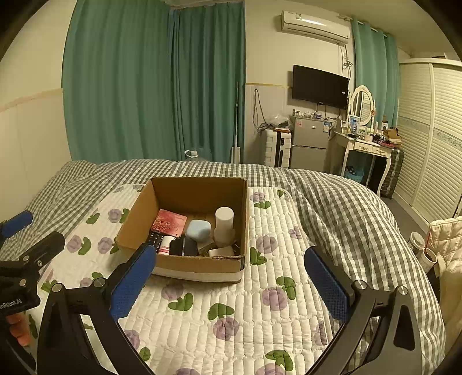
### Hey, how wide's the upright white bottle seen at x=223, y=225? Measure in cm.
About 3.4 centimetres across.

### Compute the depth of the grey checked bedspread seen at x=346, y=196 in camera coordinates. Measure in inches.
About 14.3 inches.

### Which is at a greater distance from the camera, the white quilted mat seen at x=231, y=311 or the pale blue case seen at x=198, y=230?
The pale blue case is the more distant one.

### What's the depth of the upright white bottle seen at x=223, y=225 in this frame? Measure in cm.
Its depth is about 31.4 centimetres.

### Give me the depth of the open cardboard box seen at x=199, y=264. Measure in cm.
I'd say 24.7 centimetres.

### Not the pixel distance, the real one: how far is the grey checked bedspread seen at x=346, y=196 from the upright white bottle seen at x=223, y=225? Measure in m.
About 0.299 metres.

